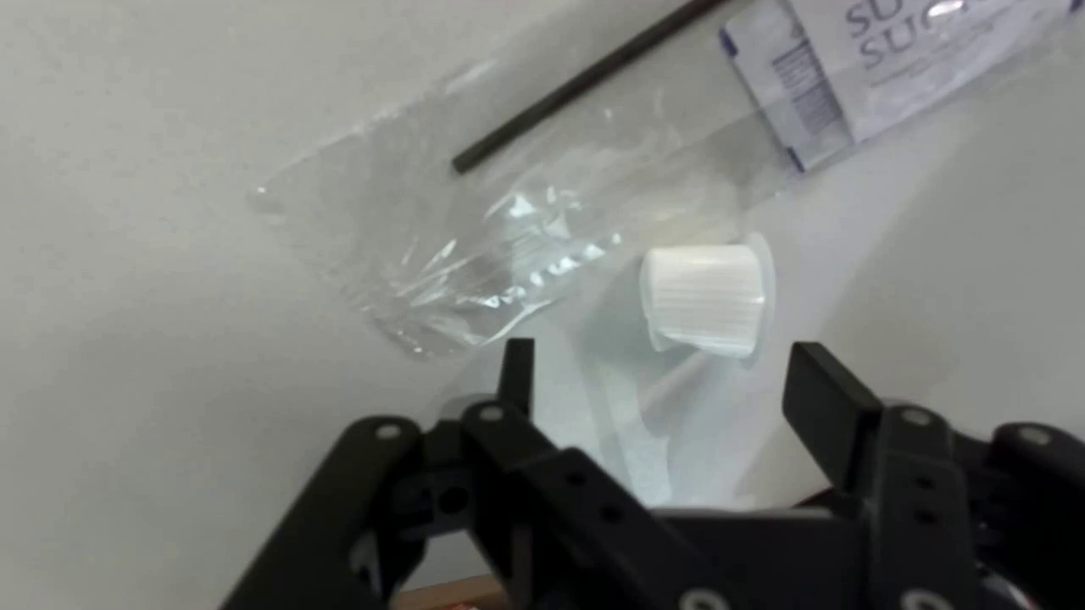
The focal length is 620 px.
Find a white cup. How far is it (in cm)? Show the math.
Position in the image: (709, 297)
Edge pixels: (702, 246), (706, 351)
Size in pixels = √((706 - 702)² + (351 - 246)²) = 105 px
Real size ≈ 2.6 cm
Depth = focal length × real size / size in pixels = 620 × 2.6 / 105 = 15.4 cm
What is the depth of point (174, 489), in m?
0.196
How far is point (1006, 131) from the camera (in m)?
0.159
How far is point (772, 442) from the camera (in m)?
0.233
